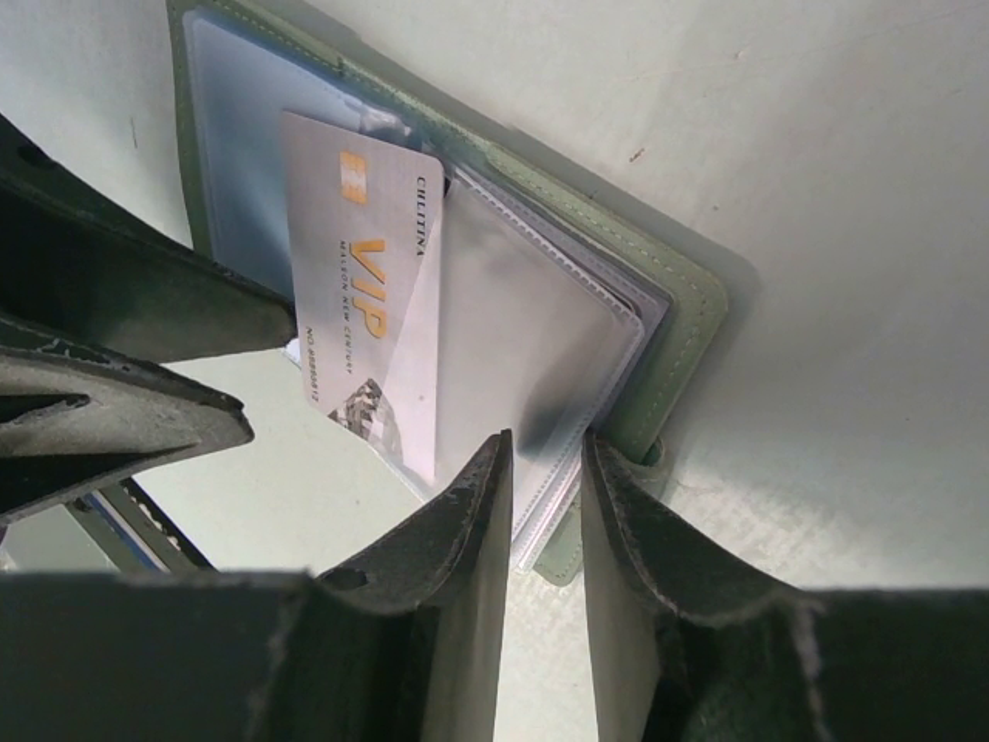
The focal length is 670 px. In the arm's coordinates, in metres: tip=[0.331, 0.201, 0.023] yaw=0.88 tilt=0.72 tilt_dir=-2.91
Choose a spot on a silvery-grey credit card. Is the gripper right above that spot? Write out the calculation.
Silvery-grey credit card: pixel (362, 184)
Going straight down, the gripper lands at: (548, 444)
Gap right in the picture ≈ -0.051 m
Gap up in the picture ≈ 0.051 m
Picture right, in the arm's axes = (cos(yaw), sin(yaw)) = (cos(0.88), sin(0.88)) = (0.637, 0.771)
Picture up, in the arm's axes = (-sin(yaw), cos(yaw)) = (-0.771, 0.637)
Move = gap right * picture right + gap up * picture up = -0.051 * (0.637, 0.771) + 0.051 * (-0.771, 0.637) = (-0.072, -0.007) m
Goal = tip + move = (0.331, 0.201) + (-0.072, -0.007) = (0.259, 0.194) m
Length of the move = sqrt((-0.072)^2 + (-0.007)^2) = 0.072 m
Lined up (within 0.02 m)? 0.072 >= 0.02, so no
